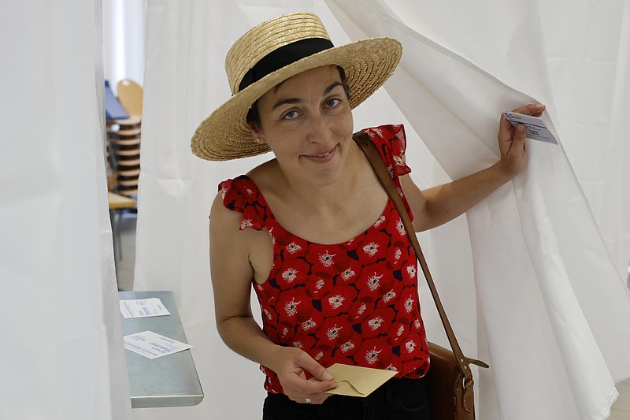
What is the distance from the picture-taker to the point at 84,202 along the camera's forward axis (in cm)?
80

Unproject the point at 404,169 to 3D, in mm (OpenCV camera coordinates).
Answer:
(199, -91, 1604)

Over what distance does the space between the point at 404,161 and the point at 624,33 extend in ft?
3.74

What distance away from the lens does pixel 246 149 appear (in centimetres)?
162

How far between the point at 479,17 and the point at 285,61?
452mm

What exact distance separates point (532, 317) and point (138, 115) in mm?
5495

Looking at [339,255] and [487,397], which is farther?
[487,397]

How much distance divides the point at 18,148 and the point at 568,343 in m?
1.18

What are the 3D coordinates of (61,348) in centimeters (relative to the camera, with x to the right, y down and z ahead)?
(-27, 15, 76)

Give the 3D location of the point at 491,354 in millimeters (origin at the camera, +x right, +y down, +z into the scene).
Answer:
(425, 346, 1729)

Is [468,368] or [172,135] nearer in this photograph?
[468,368]

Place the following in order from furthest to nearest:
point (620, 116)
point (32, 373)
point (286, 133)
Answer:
point (620, 116)
point (286, 133)
point (32, 373)

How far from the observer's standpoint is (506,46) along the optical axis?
1.52 metres

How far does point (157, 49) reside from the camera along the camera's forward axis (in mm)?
1926

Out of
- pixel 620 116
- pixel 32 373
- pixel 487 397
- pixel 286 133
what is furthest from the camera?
pixel 620 116

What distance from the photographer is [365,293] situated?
4.88 ft

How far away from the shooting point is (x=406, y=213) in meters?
1.55

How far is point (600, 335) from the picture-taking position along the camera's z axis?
1.67 metres

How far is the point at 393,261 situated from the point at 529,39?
55cm

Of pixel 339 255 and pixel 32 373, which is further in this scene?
pixel 339 255

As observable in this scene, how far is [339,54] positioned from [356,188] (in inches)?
12.9

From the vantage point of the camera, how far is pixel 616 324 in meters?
1.66

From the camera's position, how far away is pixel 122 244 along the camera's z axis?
237 inches
